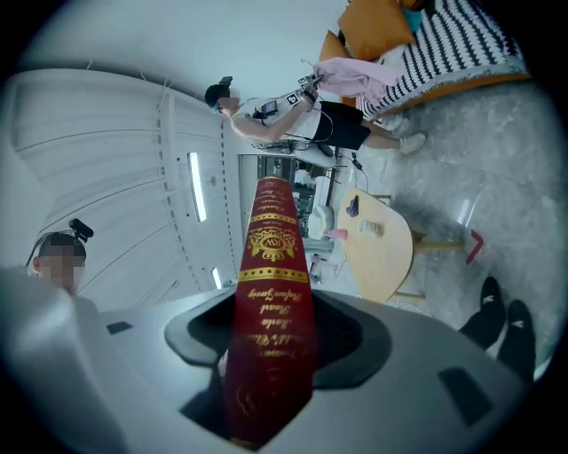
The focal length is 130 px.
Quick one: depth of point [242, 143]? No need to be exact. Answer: 298 cm.
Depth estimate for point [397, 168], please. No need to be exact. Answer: 94 cm.
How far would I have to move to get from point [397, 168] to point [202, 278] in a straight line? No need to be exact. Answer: 395 cm.
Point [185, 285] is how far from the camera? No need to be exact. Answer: 230 cm.
